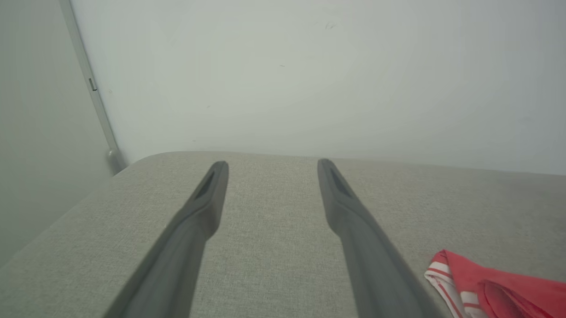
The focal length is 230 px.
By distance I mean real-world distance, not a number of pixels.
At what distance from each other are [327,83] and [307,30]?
13.5 centimetres

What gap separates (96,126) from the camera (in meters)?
0.670

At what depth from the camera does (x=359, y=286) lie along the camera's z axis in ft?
0.209

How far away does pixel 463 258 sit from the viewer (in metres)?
0.228

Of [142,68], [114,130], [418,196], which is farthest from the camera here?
[114,130]

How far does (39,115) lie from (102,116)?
0.178 meters

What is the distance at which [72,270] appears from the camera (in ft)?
0.781

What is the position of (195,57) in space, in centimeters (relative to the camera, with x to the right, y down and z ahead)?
(-22.9, -26.8, 57.7)

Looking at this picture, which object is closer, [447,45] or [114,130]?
[447,45]

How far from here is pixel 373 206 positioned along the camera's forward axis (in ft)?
1.066

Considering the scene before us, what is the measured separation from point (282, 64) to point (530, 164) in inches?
29.86

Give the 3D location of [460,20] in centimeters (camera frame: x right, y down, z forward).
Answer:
(39.7, -31.0, 47.2)

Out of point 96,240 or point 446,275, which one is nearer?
point 446,275

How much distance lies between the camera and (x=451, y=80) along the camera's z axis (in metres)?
0.533

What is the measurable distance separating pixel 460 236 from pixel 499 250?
0.140ft

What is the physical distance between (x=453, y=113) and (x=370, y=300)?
681mm

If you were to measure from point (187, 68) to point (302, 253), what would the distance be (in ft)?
1.844

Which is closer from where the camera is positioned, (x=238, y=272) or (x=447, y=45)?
(x=238, y=272)

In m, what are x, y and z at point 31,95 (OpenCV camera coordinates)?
(-0.586, -0.148, 0.486)

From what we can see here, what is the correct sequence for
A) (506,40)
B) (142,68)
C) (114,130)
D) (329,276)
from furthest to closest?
(114,130), (142,68), (506,40), (329,276)

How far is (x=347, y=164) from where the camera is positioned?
1.493 feet

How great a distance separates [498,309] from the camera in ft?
0.560

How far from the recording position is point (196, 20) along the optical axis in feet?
1.750
